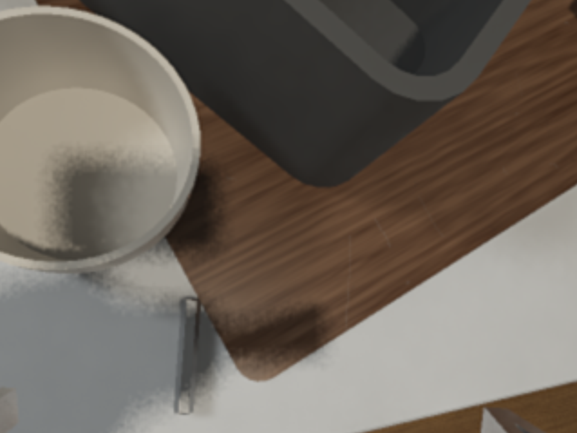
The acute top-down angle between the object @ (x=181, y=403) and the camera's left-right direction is 88 deg.
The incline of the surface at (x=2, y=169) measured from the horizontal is 0 deg.
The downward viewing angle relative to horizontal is 71 deg.
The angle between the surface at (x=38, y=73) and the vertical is 11 deg.
